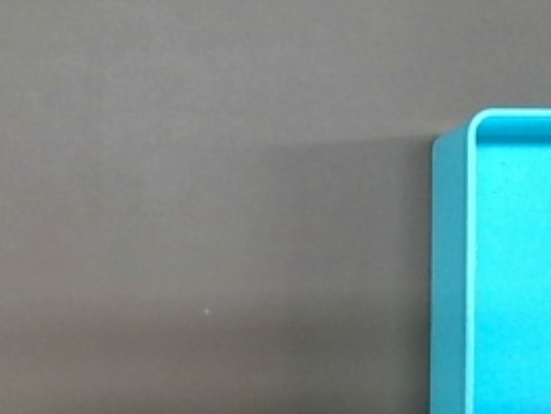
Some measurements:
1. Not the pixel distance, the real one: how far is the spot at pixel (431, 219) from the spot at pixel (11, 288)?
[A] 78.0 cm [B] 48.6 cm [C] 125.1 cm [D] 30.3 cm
[D] 30.3 cm
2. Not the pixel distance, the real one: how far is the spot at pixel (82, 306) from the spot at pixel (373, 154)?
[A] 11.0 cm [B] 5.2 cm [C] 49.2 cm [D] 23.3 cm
[D] 23.3 cm
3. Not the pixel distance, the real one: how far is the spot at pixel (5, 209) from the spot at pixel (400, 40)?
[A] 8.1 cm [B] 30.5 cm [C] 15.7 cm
[B] 30.5 cm
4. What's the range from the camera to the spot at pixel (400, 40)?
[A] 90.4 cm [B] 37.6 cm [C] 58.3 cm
[C] 58.3 cm
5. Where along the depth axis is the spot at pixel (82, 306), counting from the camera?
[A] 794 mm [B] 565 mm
[B] 565 mm
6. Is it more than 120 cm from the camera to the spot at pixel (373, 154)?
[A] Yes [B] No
[B] No
